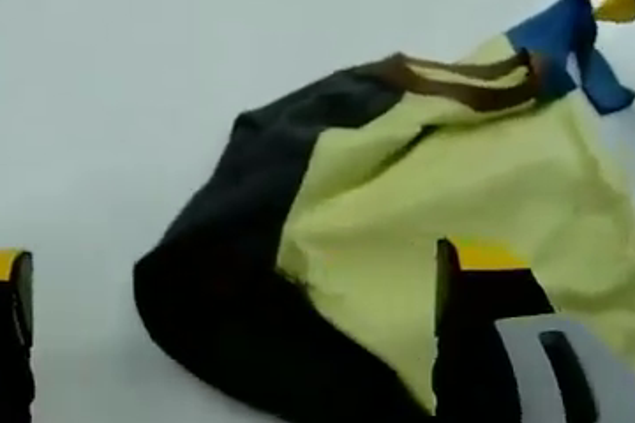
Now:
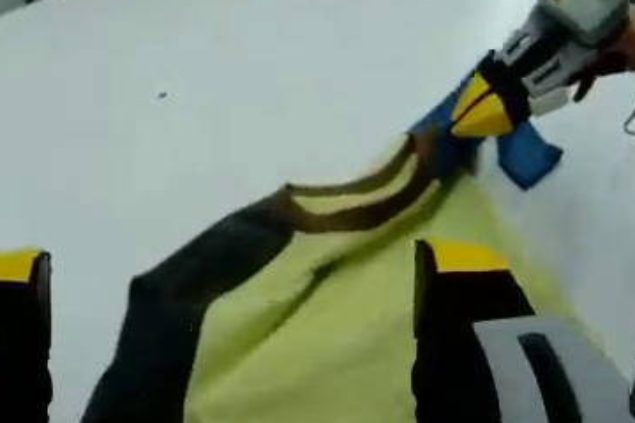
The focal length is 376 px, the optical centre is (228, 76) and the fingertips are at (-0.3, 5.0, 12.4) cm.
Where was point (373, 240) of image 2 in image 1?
[471, 121]
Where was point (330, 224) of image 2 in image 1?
[442, 90]
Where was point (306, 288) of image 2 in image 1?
[415, 137]
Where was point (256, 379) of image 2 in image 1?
[365, 209]
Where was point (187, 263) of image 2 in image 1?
[300, 101]
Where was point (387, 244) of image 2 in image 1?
[483, 126]
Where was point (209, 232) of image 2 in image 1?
[318, 83]
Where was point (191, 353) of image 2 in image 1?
[300, 172]
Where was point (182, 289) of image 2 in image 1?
[295, 120]
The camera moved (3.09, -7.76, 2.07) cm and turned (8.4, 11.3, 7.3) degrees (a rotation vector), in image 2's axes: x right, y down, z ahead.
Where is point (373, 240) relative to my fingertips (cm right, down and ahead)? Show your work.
In image 1: (471, 121)
Lens distortion: too large to triangulate
Estimated depth ≈ 24.0 cm
Right of the camera ≈ 10.5 cm
Down from the camera ≈ 11.9 cm
Offset = (right, down, depth) - fingertips = (10.5, 11.9, 24.0) - (-0.3, 5.0, 12.4) = (10.8, 6.9, 11.6) cm
If I closed now, would that point be between the fingertips? no
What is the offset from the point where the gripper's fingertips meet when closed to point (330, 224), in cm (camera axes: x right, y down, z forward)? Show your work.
In image 1: (442, 90)
Lens distortion: too large to triangulate
Estimated depth ≈ 25.2 cm
Right of the camera ≈ 7.5 cm
Down from the camera ≈ 10.8 cm
Offset = (right, down, depth) - fingertips = (7.5, 10.8, 25.2) - (-0.3, 5.0, 12.4) = (7.8, 5.8, 12.8) cm
If I closed now, would that point be between the fingertips? no
